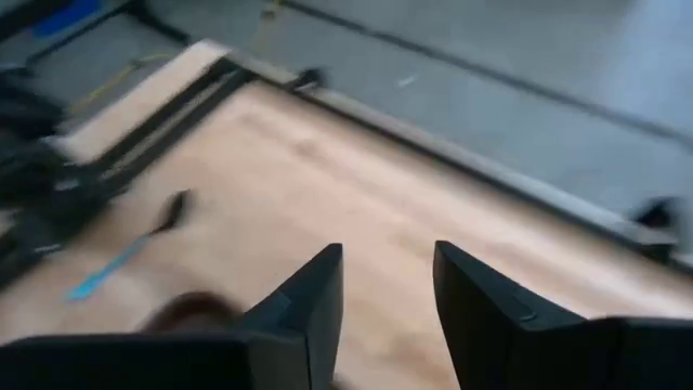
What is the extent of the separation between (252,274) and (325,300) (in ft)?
1.401

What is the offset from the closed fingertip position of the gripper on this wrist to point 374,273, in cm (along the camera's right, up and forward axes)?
(1.6, -8.3, 35.2)

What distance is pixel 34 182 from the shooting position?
0.451 metres

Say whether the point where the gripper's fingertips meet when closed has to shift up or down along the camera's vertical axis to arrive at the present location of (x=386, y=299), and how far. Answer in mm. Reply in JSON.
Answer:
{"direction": "down", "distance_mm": 112}

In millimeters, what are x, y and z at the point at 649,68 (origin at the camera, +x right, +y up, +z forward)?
(1570, 674, 1854)

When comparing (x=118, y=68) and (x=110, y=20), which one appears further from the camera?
(x=110, y=20)

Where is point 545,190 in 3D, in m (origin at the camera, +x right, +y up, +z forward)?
(0.272, 0.008, 0.497)

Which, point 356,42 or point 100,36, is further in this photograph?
point 100,36

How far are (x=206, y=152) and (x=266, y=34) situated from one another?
1956mm

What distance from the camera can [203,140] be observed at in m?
0.609

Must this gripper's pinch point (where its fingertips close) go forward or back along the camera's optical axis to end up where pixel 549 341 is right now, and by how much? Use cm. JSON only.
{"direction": "back", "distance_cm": 5.7}

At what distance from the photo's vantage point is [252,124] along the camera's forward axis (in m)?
0.621

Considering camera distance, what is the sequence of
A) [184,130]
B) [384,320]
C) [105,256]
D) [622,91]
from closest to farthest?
[384,320] → [105,256] → [184,130] → [622,91]

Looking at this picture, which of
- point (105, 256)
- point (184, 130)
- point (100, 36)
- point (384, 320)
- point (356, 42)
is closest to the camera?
point (384, 320)

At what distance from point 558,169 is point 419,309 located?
1.410m

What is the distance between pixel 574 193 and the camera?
147.9cm

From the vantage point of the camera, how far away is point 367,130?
59.3 centimetres

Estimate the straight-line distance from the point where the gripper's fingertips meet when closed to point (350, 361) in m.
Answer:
0.343

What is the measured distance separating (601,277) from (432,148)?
280 millimetres

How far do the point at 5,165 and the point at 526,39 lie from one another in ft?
7.711

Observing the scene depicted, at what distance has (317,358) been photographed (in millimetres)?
66

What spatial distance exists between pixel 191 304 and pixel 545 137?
1.696m

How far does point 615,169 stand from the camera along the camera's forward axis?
1.531 m

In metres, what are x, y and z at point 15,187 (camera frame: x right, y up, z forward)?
(-0.419, 0.010, 0.432)

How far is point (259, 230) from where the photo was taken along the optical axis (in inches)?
19.92

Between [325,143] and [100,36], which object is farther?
[100,36]

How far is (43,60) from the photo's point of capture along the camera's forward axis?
7.804 feet
